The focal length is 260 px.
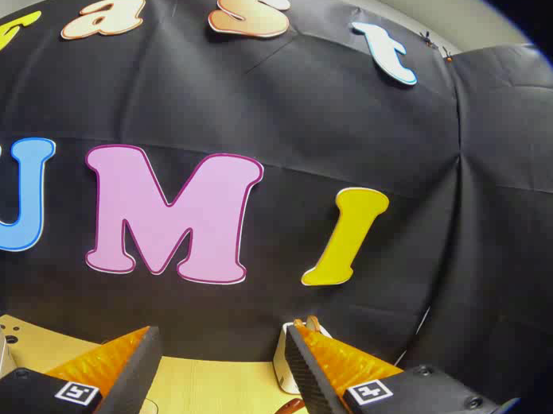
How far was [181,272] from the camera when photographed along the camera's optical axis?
0.50 m

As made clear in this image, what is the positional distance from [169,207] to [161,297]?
0.25m

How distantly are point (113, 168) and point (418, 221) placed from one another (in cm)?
80.4

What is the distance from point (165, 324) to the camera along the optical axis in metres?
0.53

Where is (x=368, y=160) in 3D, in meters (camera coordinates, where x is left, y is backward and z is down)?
(-0.237, -0.610, -0.134)

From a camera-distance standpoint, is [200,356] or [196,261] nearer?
[196,261]

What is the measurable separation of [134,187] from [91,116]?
0.675 ft

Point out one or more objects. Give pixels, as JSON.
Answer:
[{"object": "toaster", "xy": [286, 368]}]

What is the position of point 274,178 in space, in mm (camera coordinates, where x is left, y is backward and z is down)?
(4, -537, -69)

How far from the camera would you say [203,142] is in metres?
0.48

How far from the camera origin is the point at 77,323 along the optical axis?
468 millimetres

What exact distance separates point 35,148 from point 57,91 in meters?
0.16

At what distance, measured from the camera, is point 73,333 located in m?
0.47

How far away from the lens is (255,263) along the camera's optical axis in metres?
0.56

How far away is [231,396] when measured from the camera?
17.57 inches

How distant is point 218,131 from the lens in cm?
48.6

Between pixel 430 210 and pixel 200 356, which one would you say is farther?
pixel 430 210
